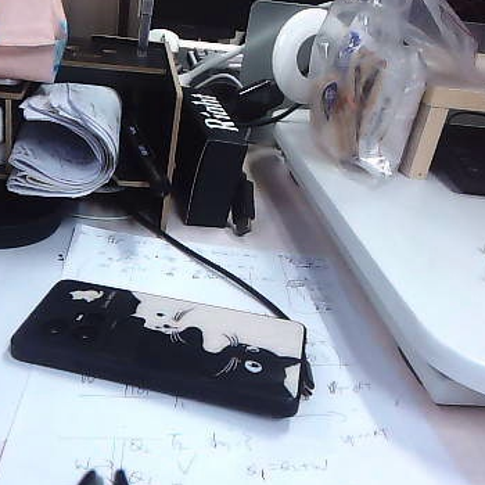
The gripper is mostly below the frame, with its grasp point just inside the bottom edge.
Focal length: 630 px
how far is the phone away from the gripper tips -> 27.2 centimeters
